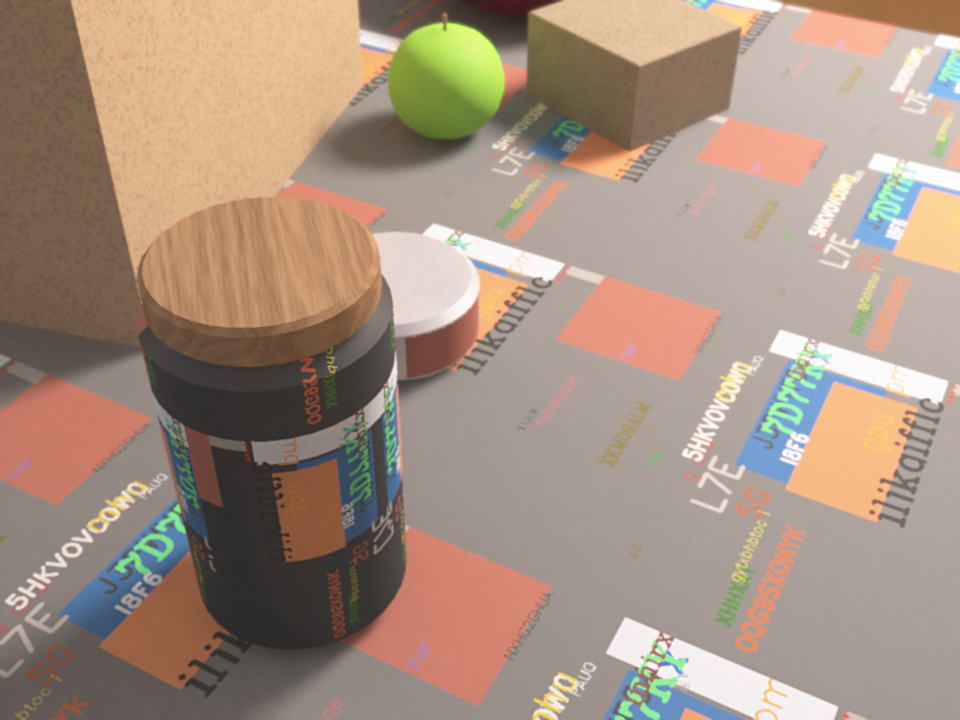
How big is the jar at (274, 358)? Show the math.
Real size ≈ 16.5 cm
Edges: (237, 200), (342, 638)
Size in pixels = √((342 − 237)² + (638 − 200)²) = 450 px
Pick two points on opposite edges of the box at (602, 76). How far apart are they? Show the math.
Real size ≈ 13.6 cm
Edges: (526, 76), (733, 76)
Size in pixels = 733 − 526 = 207 px
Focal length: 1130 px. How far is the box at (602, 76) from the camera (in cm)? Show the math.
Distance = focal length × real size / size in pixels = 1130 × 13.6 / 207 = 74.2 cm
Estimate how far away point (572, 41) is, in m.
0.71
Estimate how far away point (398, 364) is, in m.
0.53
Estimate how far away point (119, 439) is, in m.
0.51
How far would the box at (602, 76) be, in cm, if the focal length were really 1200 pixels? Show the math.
Distance = focal length × real size / size in pixels = 1200 × 13.6 / 207 = 78.8 cm
